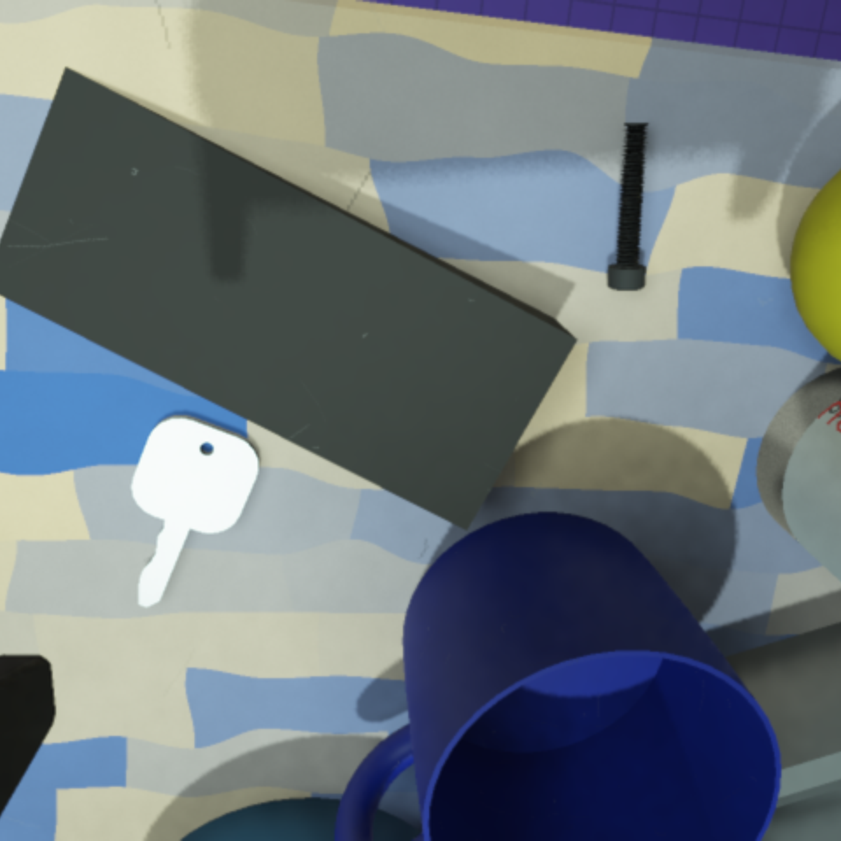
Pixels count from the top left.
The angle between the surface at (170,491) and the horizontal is 0°.
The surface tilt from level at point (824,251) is 79°.
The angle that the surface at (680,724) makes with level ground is 88°.
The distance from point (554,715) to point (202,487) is 122 millimetres.
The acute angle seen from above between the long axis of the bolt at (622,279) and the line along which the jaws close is 89°.
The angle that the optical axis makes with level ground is 69°.
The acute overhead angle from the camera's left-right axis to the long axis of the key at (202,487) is 65°.
